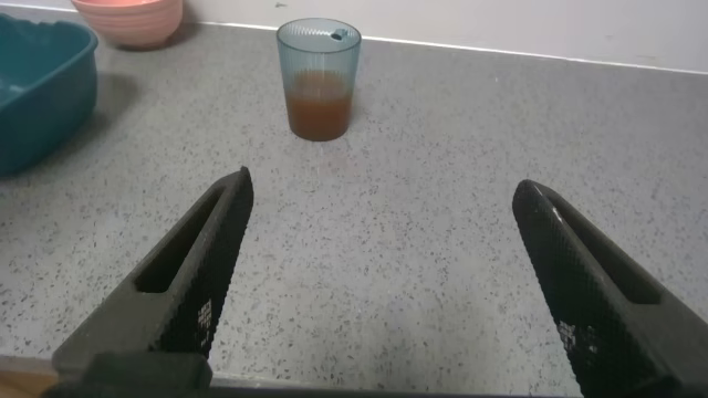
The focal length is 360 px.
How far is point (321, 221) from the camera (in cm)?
33.1
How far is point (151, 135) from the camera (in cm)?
40.0
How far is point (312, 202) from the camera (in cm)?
34.7
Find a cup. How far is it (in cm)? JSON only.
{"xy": [318, 40], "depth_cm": 40.1}
